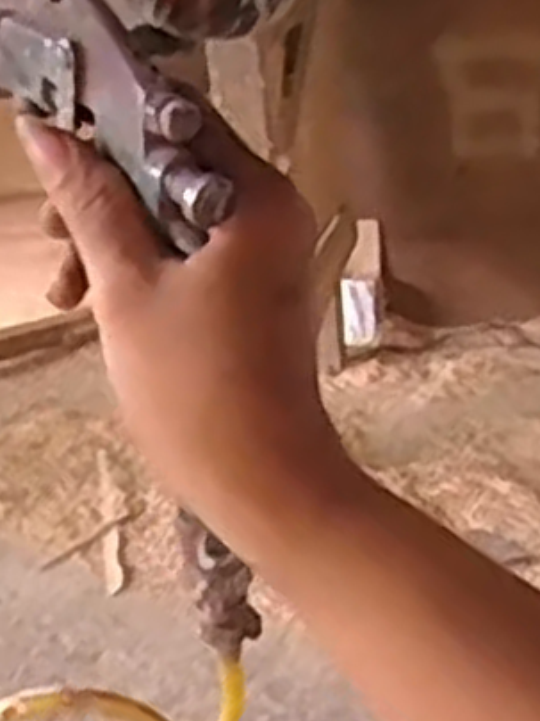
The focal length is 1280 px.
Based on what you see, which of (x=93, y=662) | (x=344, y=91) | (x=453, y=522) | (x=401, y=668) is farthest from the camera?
(x=344, y=91)

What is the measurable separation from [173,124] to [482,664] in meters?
0.17

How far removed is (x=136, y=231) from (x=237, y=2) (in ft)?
0.26

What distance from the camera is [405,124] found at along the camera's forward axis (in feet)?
7.25

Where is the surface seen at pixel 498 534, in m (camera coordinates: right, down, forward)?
(0.284, 0.215, 1.620)

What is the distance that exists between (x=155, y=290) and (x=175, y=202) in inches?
1.08

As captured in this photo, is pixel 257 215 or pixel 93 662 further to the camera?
pixel 93 662

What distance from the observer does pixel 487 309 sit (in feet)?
7.90

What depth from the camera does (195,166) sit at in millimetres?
367

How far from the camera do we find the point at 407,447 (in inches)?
78.72

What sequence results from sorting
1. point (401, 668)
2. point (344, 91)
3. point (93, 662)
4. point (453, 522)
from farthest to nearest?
point (344, 91)
point (453, 522)
point (93, 662)
point (401, 668)

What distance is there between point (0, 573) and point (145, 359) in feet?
4.56

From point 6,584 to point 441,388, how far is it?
0.81 meters

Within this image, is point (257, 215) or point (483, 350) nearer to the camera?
point (257, 215)

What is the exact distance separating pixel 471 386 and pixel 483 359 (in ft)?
0.38

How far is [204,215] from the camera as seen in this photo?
0.36 m

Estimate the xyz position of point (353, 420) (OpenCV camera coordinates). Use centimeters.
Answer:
(13.4, 9.4, 205.5)

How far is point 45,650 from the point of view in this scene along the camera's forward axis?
4.842ft

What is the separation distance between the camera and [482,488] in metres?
1.73

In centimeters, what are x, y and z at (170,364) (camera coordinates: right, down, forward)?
(-2.8, 0.1, 35.8)

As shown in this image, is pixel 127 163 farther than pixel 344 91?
No

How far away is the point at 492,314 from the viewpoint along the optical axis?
2.41 metres

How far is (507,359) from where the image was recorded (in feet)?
7.25
